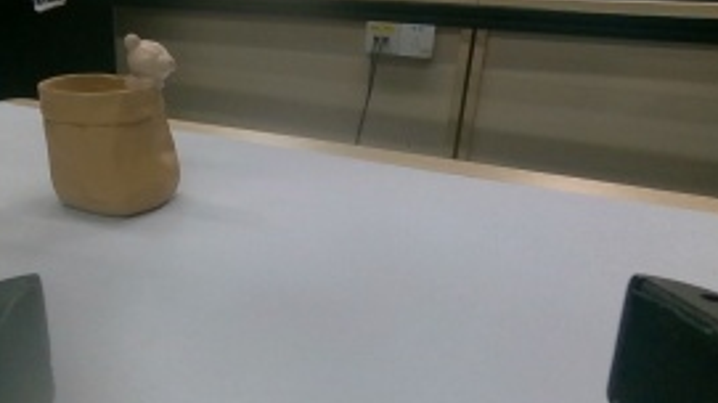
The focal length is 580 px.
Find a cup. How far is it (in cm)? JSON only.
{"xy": [112, 149], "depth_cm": 34.5}
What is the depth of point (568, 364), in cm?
24.0
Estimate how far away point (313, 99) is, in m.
1.612
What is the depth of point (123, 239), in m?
0.337
